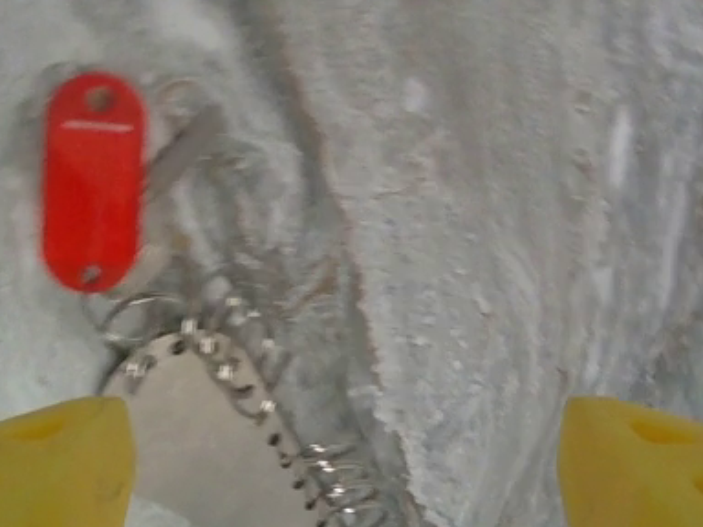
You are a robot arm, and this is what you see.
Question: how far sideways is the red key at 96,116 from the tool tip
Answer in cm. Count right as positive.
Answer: -5.5

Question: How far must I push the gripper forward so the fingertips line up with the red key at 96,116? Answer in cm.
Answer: 8.0

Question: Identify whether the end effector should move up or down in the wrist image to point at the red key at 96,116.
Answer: up

